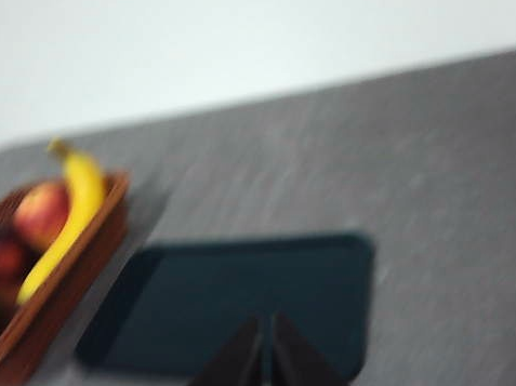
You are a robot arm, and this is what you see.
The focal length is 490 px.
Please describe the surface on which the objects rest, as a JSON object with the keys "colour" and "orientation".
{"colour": "grey", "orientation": "horizontal"}
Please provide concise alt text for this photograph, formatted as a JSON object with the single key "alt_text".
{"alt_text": "Blurry view of a dark tray on a grey surface, with a brown container of fruit, including a banana, at the left."}
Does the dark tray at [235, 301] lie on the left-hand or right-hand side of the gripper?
left
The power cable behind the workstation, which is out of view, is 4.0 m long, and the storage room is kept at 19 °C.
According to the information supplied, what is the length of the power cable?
The power cable is 4.0 m long.
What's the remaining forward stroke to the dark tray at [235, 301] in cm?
about 28cm
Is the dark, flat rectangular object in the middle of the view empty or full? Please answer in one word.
Empty
